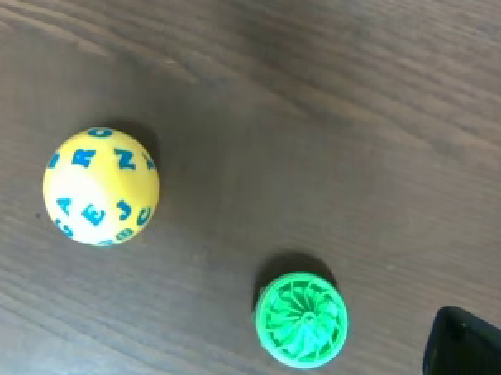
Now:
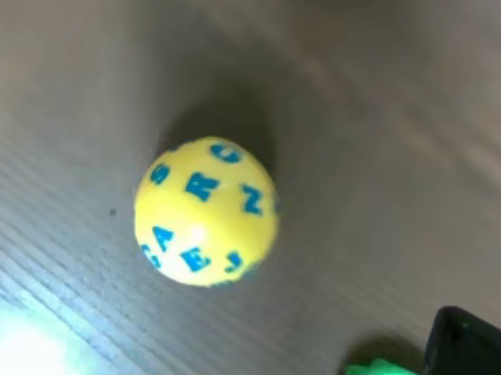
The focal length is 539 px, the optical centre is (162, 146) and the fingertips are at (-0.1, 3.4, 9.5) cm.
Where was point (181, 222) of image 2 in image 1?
[74, 188]
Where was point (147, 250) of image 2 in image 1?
[59, 222]
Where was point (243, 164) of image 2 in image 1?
[116, 137]
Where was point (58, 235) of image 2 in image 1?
out of view
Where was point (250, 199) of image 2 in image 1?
[123, 157]
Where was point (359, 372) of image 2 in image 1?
[265, 287]
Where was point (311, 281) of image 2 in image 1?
[212, 228]
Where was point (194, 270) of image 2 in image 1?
[95, 224]
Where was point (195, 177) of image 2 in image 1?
[78, 152]
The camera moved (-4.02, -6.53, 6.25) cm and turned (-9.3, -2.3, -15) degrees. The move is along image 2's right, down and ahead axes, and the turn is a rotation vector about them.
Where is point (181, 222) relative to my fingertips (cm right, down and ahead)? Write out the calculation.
Match in image 1: (74, 188)
Lens distortion: small
Corrected for the turn = (74, 188) rotated by (9.3, 2.3, 15) degrees = (99, 80)
Shift in y = 80 − 222 = -142 px
Pixels from centre = 80 − 146 = -66 px
Depth = (focal length × move down − pixels from centre × move ahead) ÷ shift = (539 × (-6.53) − (-66) × 6.25) ÷ (-142) = (-3519.67 − (-412.5)) ÷ (-142) = -3107.17 ÷ (-142) = 21.9 cm
Right of the camera = (x − centre x) × depth ÷ focal length = (181 − 162) × 21.9 ÷ 539 = 0.8 cm
Down from the camera = (y − centre y) × depth ÷ focal length = (222 − 146) × 21.9 ÷ 539 = 3.1 cm
Offset = (right, down, depth) − fingertips = (0.8, 3.1, 21.9) − (-0.1, 3.4, 9.5) = (0.9, -0.3, 12.4) cm
If I closed now, would that point be between the fingertips? no
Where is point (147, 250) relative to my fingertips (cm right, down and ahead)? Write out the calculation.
Match in image 1: (59, 222)
Lens distortion: small
Corrected for the turn = (59, 222) rotated by (9.3, 2.3, 15) degrees = (77, 109)
Shift in y = 109 − 250 = -141 px
Pixels from centre = 109 − 146 = -37 px
Depth = (focal length × move down − pixels from centre × move ahead) ÷ shift = (539 × (-6.53) − (-37) × 6.25) ÷ (-141) = (-3519.67 − (-231.25)) ÷ (-141) = -3288.42 ÷ (-141) = 23.3 cm
Right of the camera = (x − centre x) × depth ÷ focal length = (147 − 162) × 23.3 ÷ 539 = -0.6 cm
Down from the camera = (y − centre y) × depth ÷ focal length = (250 − 146) × 23.3 ÷ 539 = 4.5 cm
Offset = (right, down, depth) − fingertips = (-0.6, 4.5, 23.3) − (-0.1, 3.4, 9.5) = (-0.5, 1.1, 13.8) cm
If I closed now, would that point be between the fingertips? no
